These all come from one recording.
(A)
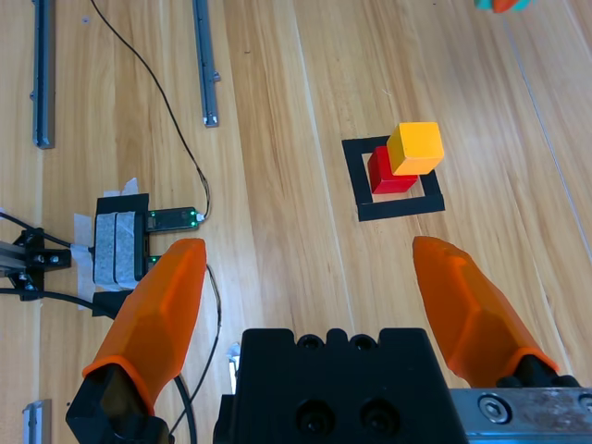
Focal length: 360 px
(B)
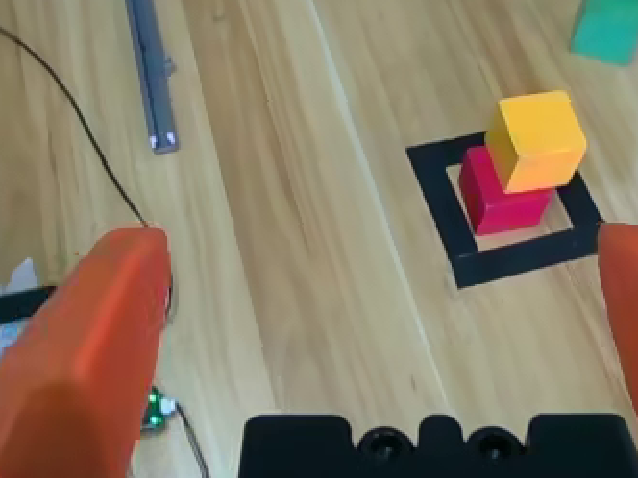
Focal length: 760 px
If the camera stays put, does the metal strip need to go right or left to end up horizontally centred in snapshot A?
Right
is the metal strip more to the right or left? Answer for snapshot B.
Left
